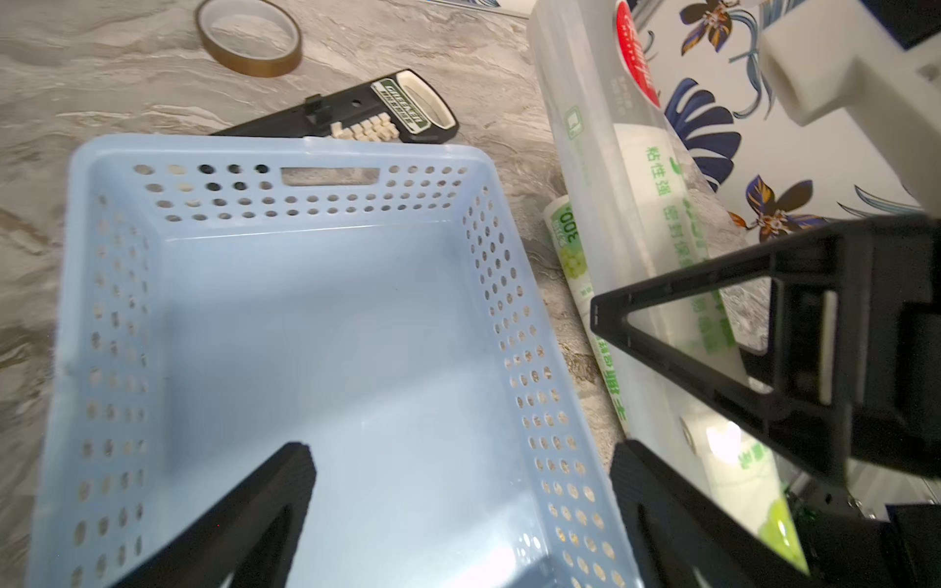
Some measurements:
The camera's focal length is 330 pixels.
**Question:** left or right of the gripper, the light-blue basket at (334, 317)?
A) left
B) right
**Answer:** A)

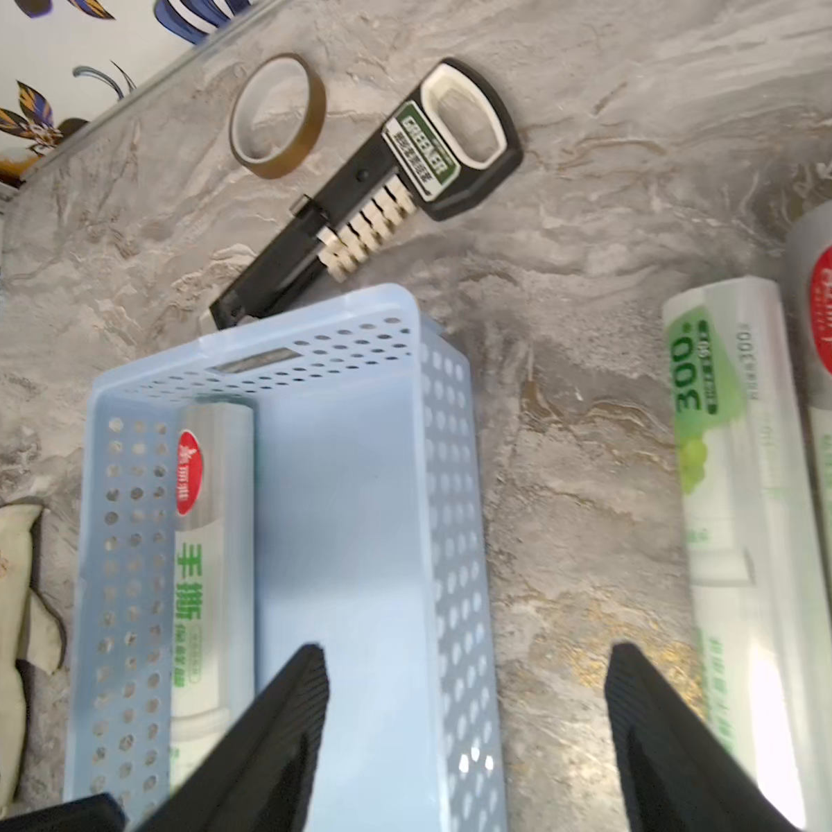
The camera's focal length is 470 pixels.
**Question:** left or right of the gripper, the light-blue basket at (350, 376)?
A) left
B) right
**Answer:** A)

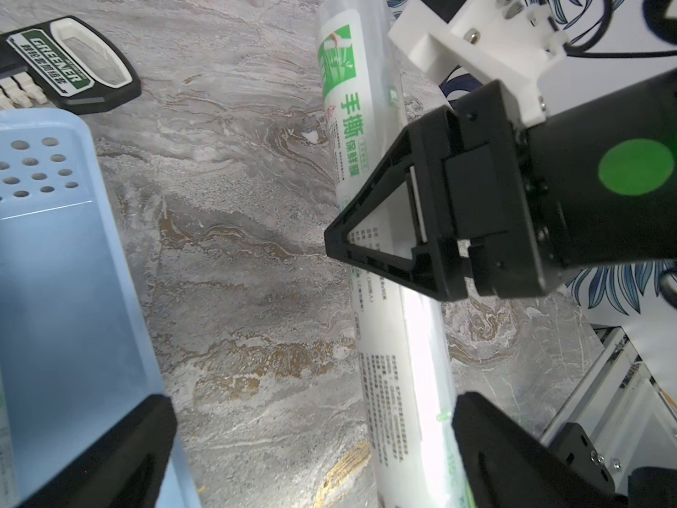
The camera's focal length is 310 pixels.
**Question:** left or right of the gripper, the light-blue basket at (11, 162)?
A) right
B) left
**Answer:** B)

